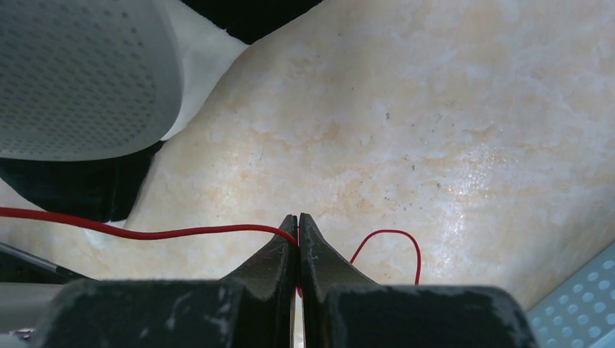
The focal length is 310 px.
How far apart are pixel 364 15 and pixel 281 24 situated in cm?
8.8

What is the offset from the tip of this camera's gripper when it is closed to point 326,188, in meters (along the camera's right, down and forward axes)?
(0.024, -0.008, 0.187)

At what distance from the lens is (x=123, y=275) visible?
436 mm

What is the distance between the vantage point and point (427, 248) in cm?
31.5

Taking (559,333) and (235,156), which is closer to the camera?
(559,333)

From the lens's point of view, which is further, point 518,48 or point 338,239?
point 338,239

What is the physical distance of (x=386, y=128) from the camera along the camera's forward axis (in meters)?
0.310

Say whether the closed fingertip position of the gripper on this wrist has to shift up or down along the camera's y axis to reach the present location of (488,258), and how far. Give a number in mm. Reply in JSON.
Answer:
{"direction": "down", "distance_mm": 59}

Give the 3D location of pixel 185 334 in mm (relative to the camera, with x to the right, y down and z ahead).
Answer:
(-12, 15, 30)

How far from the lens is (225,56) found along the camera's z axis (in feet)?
0.922

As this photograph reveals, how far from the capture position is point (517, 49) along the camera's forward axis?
27.0cm

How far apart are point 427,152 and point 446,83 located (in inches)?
2.58

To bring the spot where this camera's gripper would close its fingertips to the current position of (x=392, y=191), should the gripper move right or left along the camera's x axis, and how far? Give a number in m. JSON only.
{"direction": "right", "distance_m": 0.090}

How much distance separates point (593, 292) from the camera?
24.6cm

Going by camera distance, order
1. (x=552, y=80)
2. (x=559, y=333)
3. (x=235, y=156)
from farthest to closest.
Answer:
(x=235, y=156)
(x=552, y=80)
(x=559, y=333)

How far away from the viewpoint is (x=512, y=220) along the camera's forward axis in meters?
0.290

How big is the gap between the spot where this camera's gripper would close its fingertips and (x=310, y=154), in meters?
0.192

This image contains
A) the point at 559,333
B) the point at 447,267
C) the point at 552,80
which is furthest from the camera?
the point at 447,267

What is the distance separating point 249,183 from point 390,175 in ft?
0.516

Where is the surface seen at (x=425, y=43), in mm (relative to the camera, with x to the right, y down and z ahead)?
(109, -124, 289)

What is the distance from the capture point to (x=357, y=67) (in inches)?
12.18

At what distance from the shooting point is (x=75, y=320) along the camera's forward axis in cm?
3.0

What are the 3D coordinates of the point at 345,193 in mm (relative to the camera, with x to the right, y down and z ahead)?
(40, 19, 331)

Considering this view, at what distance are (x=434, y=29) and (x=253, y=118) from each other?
0.655 ft

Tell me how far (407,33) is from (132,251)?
430mm

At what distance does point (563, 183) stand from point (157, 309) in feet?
1.126

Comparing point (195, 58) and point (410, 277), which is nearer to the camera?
point (195, 58)
